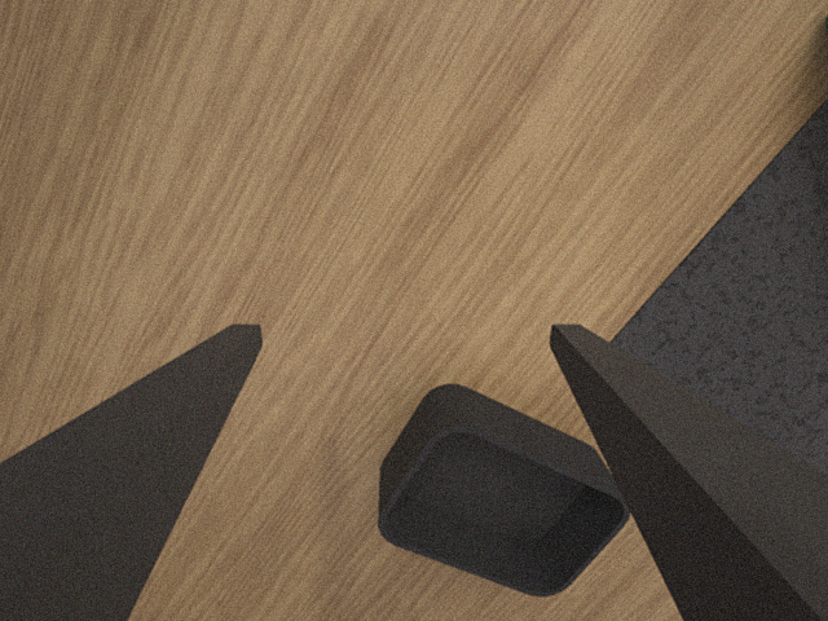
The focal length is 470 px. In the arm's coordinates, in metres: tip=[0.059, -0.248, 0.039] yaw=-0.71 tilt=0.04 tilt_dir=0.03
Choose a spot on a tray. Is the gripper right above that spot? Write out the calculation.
Tray: pixel (497, 493)
Where the gripper would land: (401, 256)
Offset right in the picture ~ 0.045 m
Offset up in the picture ~ -0.114 m
Picture right, in the arm's axes = (cos(yaw), sin(yaw)) = (cos(-0.71), sin(-0.71)) = (0.758, -0.652)
Picture up, in the arm's axes = (-sin(yaw), cos(yaw)) = (0.652, 0.758)
Move = offset right * picture right + offset up * picture up = 0.045 * (0.758, -0.652) + (-0.114) * (0.652, 0.758) = (-0.040, -0.116) m
New position = tip + move = (0.059, -0.248) + (-0.040, -0.116) = (0.019, -0.364) m
Length of the move = sqrt((-0.040)**2 + (-0.116)**2) = 0.123 m
Lined up (within 0.02 m)? 0.123 >= 0.02, so no
